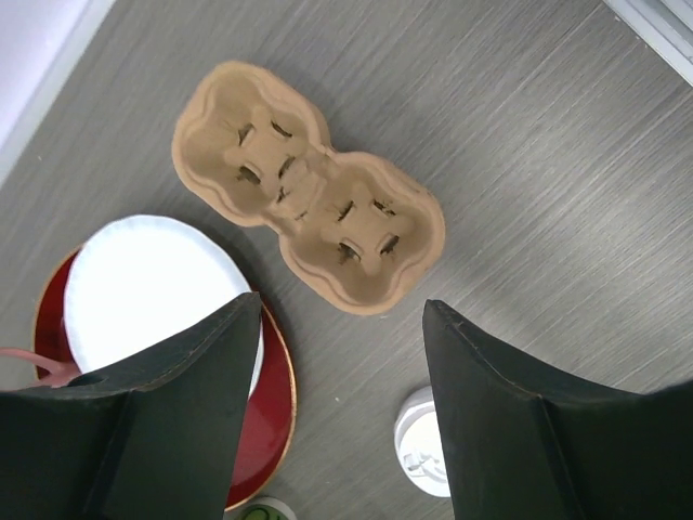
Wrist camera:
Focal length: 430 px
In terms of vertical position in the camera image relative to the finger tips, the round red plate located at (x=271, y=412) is further down.
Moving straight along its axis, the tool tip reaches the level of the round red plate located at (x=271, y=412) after 6.8 cm.
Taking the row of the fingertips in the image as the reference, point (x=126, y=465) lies below it.
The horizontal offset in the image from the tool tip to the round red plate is 7.2 cm to the left.
